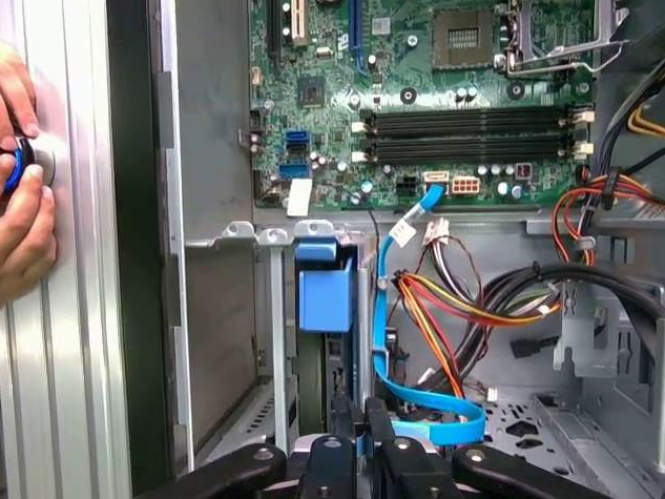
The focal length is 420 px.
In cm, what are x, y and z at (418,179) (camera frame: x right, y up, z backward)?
(6.3, 5.1, -30.5)

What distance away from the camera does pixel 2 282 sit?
0.353m

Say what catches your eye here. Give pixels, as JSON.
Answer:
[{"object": "blue flat cable", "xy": [457, 432]}]

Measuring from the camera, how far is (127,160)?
0.172 meters

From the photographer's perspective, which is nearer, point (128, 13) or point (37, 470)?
point (128, 13)

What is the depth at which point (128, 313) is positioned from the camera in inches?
6.97

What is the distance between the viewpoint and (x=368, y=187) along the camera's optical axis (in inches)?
12.01

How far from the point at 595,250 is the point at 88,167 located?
0.408 m

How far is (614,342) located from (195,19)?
322mm

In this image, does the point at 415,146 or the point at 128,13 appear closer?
the point at 128,13

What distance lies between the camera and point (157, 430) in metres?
0.179

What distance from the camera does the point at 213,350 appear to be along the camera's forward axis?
0.260 meters

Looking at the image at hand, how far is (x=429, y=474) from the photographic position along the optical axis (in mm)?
92

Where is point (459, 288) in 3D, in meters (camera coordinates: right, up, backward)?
(0.088, -0.027, -0.288)

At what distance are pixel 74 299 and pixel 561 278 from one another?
0.400m

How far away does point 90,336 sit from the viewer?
0.379m

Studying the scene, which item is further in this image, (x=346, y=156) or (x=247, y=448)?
(x=346, y=156)

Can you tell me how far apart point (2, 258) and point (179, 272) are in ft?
0.852
